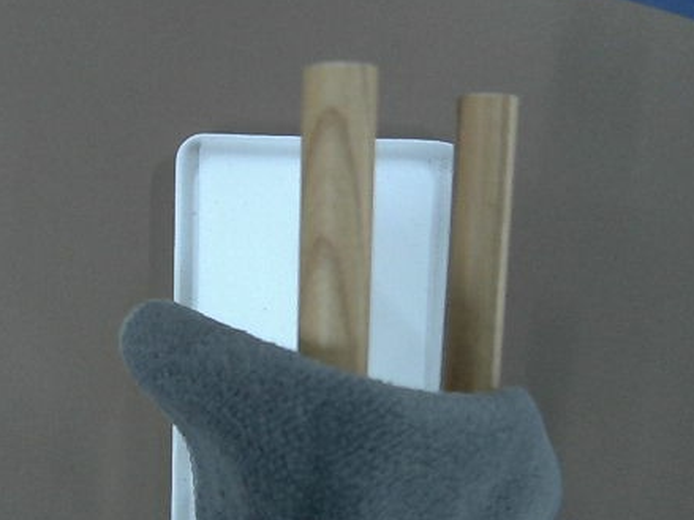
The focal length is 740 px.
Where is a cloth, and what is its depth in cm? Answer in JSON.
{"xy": [372, 512], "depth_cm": 12.9}
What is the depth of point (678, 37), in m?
0.283
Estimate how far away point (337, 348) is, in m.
0.143
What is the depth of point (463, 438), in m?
0.133
